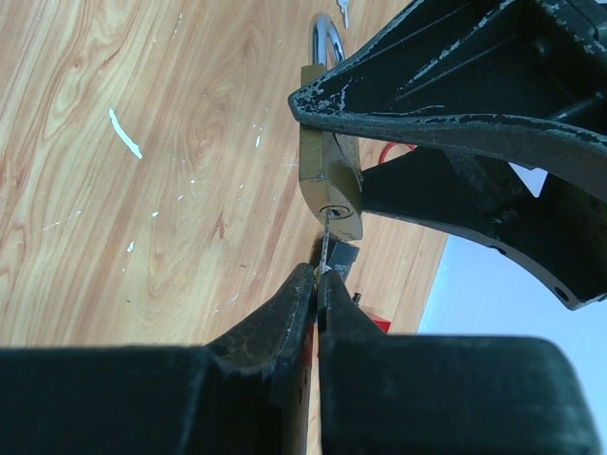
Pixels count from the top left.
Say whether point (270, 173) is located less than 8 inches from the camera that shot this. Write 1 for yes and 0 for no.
0
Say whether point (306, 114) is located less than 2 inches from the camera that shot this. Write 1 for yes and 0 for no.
0
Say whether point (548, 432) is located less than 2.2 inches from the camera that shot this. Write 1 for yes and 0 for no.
1
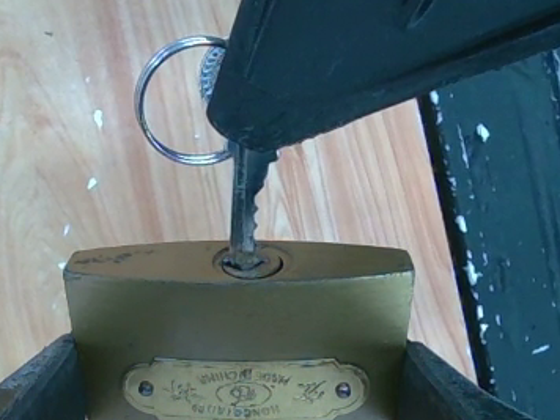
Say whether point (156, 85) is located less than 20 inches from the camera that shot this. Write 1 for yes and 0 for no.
1
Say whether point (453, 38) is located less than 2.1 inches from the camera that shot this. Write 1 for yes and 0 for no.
0
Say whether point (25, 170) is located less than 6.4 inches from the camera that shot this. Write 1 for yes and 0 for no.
0
